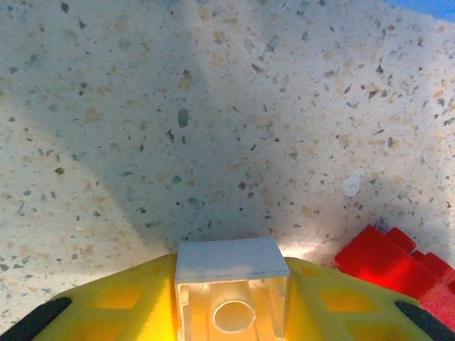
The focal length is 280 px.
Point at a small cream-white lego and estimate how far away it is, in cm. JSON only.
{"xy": [231, 291], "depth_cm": 8.2}
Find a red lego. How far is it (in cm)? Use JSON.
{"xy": [391, 263], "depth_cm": 8.8}
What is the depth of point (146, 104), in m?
0.082
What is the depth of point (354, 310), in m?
0.068
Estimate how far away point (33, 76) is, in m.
0.076
